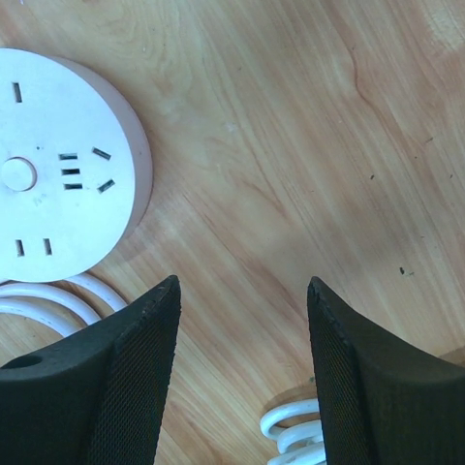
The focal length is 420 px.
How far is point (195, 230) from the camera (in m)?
0.213
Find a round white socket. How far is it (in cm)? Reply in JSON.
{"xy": [25, 145], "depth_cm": 17.3}
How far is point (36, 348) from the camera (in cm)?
23.5
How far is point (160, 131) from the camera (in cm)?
19.9
